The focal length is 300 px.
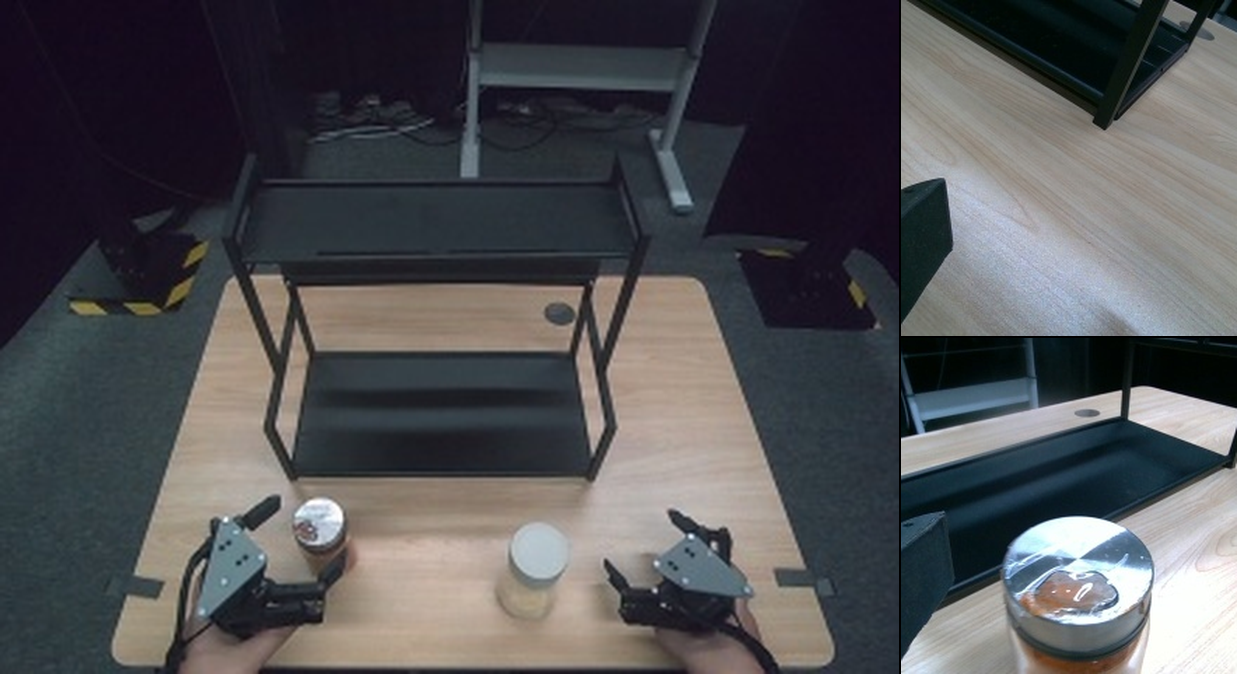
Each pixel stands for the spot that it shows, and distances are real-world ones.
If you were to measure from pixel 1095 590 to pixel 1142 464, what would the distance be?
0.258 meters

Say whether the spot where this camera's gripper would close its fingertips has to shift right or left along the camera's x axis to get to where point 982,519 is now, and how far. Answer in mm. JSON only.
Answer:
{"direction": "left", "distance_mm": 81}

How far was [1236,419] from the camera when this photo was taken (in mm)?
459

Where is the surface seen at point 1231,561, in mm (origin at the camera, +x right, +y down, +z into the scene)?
(115, 39, 213)

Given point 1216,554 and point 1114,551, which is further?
point 1216,554

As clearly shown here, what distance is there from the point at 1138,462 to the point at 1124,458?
16 mm

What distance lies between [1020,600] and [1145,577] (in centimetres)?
3.8

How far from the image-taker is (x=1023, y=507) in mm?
265

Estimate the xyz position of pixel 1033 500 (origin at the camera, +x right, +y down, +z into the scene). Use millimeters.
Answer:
(-32, -4, 275)

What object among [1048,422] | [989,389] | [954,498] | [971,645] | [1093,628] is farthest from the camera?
[989,389]

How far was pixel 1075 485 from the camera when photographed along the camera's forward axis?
11.63 inches

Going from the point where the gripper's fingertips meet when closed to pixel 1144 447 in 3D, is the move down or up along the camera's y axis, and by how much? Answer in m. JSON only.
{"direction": "up", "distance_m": 0.077}

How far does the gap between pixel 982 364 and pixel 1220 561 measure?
6.257 ft

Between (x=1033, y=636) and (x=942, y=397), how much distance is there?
6.208 ft

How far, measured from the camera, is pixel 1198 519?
0.254 meters

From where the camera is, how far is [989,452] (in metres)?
0.356

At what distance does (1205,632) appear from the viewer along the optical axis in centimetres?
16.8

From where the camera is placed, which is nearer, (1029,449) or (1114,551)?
(1114,551)

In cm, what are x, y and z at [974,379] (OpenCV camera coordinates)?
(-56.6, -75.9, 181.1)

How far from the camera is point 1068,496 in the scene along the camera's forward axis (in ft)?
0.919

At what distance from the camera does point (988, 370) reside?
181.8 centimetres

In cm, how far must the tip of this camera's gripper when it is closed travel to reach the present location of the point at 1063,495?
17.0

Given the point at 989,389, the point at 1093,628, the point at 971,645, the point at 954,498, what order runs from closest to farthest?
the point at 1093,628, the point at 971,645, the point at 954,498, the point at 989,389

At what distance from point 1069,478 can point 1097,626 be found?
0.232m

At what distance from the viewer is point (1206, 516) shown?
0.842ft

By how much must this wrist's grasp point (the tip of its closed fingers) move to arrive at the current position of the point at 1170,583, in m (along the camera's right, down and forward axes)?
(0.057, 0.043, 0.084)

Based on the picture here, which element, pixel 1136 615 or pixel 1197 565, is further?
pixel 1197 565
